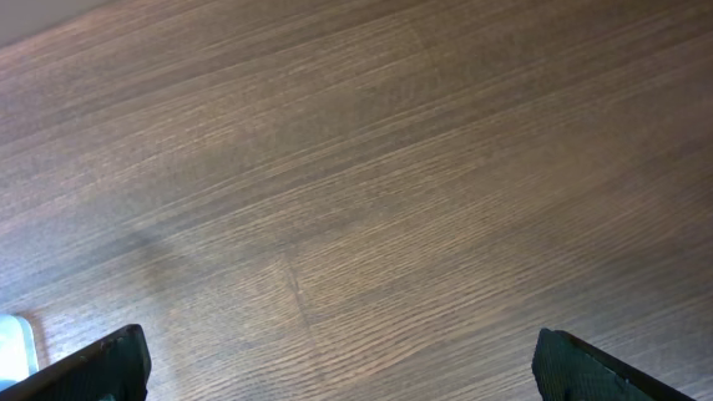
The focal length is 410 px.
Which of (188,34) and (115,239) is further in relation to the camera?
(188,34)

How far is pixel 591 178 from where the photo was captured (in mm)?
305

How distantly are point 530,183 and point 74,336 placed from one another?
35.5 cm

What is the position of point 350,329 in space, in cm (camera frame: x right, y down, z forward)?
(-0.4, 9.0, 28.3)

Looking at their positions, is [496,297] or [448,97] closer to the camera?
[496,297]

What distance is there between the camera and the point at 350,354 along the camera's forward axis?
0.278 m

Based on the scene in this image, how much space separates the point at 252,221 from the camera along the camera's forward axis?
1.010 feet

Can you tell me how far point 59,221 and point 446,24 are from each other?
0.359 metres

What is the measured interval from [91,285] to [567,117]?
15.32 inches

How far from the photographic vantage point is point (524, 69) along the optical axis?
0.334 meters

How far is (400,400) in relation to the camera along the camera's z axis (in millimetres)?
269

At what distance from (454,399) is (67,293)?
28.9 cm

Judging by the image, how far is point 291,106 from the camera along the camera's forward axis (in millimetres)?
334

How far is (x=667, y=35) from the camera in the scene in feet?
1.107

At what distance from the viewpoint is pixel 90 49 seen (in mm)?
360

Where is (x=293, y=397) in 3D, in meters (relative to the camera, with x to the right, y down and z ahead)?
(-0.042, 0.133, 0.272)

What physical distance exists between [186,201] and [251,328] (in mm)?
111

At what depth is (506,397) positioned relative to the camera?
266mm

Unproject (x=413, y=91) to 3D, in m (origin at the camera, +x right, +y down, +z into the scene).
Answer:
(0.047, -0.090, 0.333)

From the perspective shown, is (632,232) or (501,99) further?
(501,99)

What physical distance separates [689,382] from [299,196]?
0.957 ft
